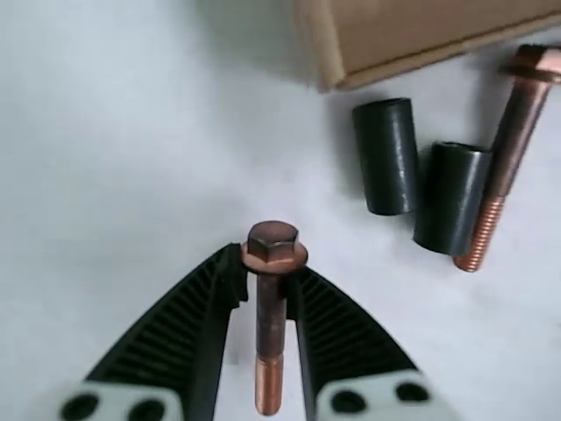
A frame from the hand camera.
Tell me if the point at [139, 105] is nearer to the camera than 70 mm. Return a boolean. false
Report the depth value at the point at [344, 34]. 129 mm
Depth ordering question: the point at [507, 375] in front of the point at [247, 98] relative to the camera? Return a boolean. false
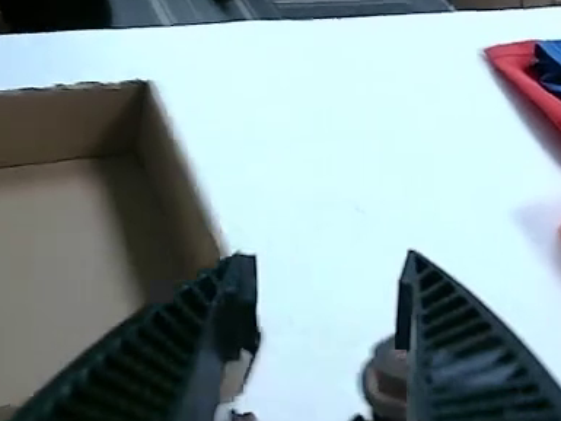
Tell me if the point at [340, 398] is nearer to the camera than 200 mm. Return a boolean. false
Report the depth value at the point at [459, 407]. 82 mm
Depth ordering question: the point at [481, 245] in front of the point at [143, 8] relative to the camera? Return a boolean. true
